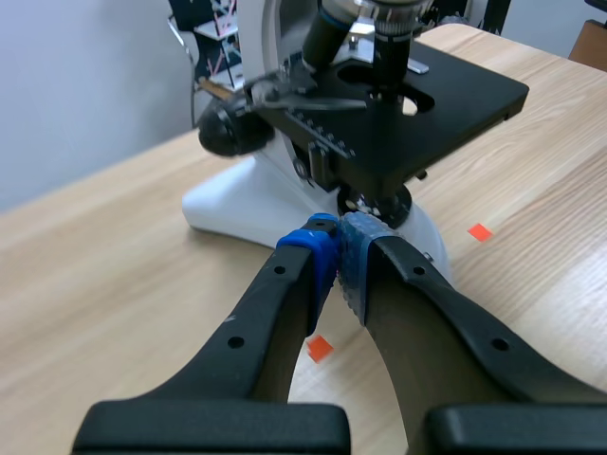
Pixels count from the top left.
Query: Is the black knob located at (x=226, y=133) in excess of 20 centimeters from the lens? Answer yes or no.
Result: yes
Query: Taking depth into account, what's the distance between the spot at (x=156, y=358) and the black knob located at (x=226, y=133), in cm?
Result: 20.9 centimeters
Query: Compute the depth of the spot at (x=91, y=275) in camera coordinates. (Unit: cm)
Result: 39.7 centimeters
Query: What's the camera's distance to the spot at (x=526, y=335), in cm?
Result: 32.2 centimeters
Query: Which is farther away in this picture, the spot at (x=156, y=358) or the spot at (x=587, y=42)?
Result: the spot at (x=587, y=42)
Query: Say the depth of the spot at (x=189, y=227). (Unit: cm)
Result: 43.1 centimeters
